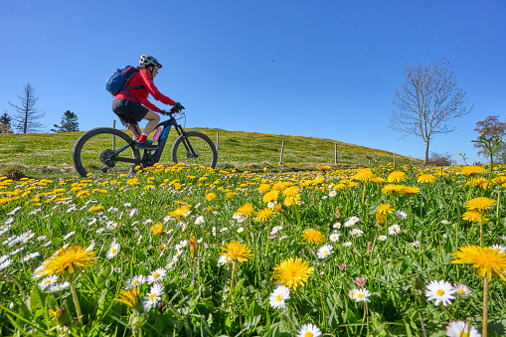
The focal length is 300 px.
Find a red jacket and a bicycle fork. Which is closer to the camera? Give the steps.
Red jacket: at (144, 91), depth ≈ 354.5 cm
Bicycle fork: at (186, 143), depth ≈ 431.7 cm
Comparison: 354.5 < 431.7
Closer: red jacket
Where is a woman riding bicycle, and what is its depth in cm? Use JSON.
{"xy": [139, 102], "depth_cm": 350.8}
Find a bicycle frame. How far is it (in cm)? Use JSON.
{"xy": [160, 144], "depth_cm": 383.8}
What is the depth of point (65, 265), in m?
1.050
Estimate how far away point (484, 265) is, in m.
1.024
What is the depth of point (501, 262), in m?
1.021
